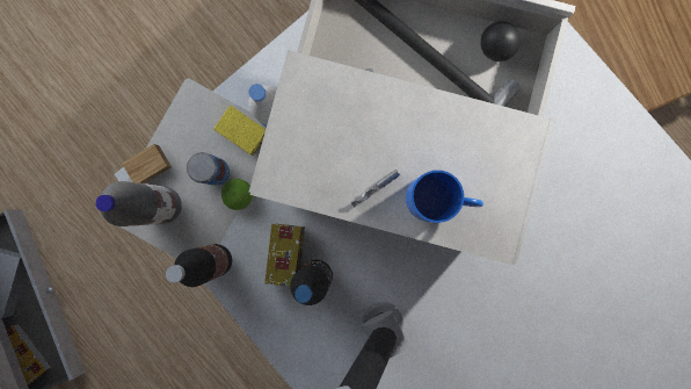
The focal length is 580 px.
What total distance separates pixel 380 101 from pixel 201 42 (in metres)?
1.402

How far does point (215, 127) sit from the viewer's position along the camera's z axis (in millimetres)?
1343

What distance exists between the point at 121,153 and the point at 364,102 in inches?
57.88

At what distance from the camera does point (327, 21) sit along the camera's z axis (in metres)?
1.028

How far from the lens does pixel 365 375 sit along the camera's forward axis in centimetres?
91.1

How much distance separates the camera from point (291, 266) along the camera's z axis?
1274 millimetres

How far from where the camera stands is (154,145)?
1.335 meters

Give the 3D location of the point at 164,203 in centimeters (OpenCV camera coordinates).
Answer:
(-38.7, 2.0, 124.5)

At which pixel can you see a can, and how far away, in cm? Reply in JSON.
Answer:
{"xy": [208, 168], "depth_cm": 124.3}

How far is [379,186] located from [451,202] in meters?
0.113

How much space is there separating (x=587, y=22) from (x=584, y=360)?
924 millimetres

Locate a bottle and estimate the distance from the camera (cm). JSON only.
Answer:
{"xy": [199, 265], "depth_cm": 114.2}

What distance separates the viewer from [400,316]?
4.295 feet

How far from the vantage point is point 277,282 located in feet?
4.179

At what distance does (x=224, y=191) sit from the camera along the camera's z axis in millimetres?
1304

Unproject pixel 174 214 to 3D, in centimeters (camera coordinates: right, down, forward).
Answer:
(-39.0, 4.5, 133.0)

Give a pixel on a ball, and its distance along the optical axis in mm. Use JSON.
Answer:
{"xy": [500, 41], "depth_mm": 952}
